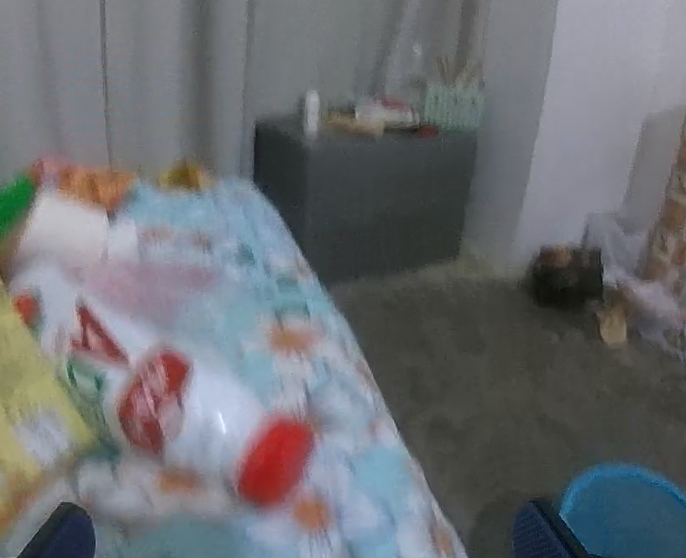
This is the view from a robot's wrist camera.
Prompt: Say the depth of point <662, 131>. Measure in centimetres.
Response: 157.3 centimetres

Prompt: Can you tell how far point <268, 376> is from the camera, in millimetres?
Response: 280 millimetres

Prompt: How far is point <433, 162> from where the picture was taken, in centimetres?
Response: 136.5 centimetres

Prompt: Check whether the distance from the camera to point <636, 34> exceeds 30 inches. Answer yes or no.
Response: yes

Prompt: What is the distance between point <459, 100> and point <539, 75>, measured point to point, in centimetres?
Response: 24.4 centimetres

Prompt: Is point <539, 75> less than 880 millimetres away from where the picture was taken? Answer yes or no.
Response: no

